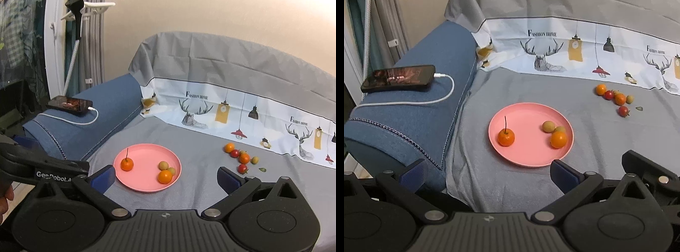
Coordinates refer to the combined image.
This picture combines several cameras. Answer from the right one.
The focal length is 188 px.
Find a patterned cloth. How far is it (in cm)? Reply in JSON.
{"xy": [583, 53], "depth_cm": 70.2}
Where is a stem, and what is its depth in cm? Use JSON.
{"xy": [505, 129], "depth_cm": 41.1}
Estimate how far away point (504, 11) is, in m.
0.674
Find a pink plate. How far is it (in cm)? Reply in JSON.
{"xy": [520, 120], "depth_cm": 47.2}
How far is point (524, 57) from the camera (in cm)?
72.9
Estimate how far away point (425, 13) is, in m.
0.901
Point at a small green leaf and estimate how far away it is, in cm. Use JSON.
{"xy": [639, 108], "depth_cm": 48.1}
